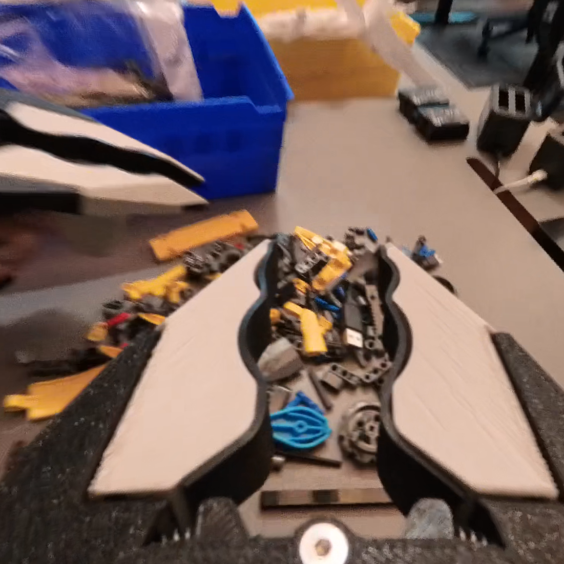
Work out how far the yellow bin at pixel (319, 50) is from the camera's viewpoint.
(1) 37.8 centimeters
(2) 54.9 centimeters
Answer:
(2) 54.9 centimeters
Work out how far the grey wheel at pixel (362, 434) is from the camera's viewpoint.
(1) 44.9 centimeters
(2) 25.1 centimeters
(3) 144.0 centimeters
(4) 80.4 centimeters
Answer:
(2) 25.1 centimeters
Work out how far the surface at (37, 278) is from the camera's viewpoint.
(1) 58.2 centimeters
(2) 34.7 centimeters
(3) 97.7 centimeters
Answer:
(2) 34.7 centimeters
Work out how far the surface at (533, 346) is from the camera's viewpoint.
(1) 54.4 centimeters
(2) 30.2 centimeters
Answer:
(2) 30.2 centimeters
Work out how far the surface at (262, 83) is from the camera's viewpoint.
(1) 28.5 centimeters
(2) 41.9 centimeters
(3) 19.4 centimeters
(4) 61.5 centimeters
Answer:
(2) 41.9 centimeters
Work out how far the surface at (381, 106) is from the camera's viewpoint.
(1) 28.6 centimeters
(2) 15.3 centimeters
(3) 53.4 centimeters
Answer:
(3) 53.4 centimeters
